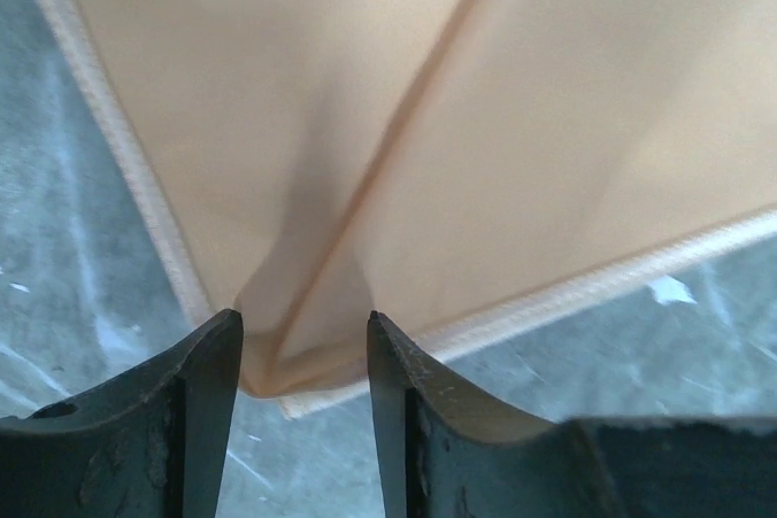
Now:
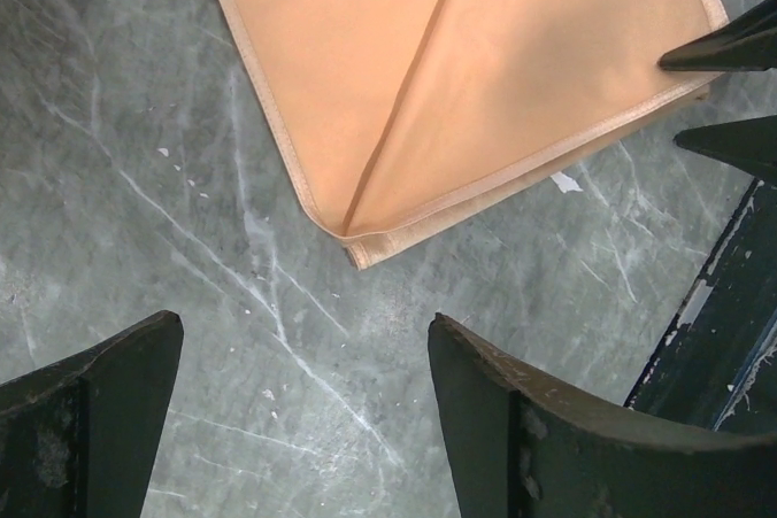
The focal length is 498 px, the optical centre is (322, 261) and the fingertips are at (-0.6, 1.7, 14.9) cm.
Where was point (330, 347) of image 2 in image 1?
[242, 500]
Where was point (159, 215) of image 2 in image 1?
out of view
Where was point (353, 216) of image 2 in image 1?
[284, 341]
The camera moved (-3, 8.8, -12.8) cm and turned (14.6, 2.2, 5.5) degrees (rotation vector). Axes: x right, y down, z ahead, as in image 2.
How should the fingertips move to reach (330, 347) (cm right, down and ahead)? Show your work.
Match in image 1: (242, 500)
Lens distortion: small
Without the rotation = (242, 500) rotated by (-14.6, -2.2, -5.5) degrees = (240, 694)
Parallax in y = 694 - 347 = 347 px
Pixels from centre = 694 - 261 = 433 px
Depth = (focal length * move down - pixels from centre * move ahead) / parallax = (498 * 8.8 - 433 * (-12.8)) / 347 = (4382.4 - (-5542.4)) / 347 = 9924.8 / 347 = 28.6 cm
Right of the camera = (x - centre x) * depth / focal length = (330 - 322) * 28.6 / 498 = 0.5 cm
Down from the camera = (y - centre y) * depth / focal length = (347 - 261) * 28.6 / 498 = 4.9 cm
From the fingertips = (right, down, depth) - fingertips = (0.5, 4.9, 28.6) - (-0.6, 1.7, 14.9) = (1.1, 3.2, 13.7) cm
Would the fingertips close on that exact spot? no
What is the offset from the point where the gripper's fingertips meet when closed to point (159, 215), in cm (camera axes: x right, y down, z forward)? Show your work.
Match in image 1: out of view, so can't triangulate
Depth by eye: about 26.2 cm
Right of the camera = (x - centre x) * depth / focal length = (159 - 322) * 26.2 / 498 = -8.6 cm
Down from the camera = (y - centre y) * depth / focal length = (215 - 261) * 26.2 / 498 = -2.4 cm
From the fingertips = (right, down, depth) - fingertips = (-8.6, -2.4, 26.2) - (-0.6, 1.7, 14.9) = (-8.0, -4.1, 11.3) cm
Would the fingertips close on that exact spot? no
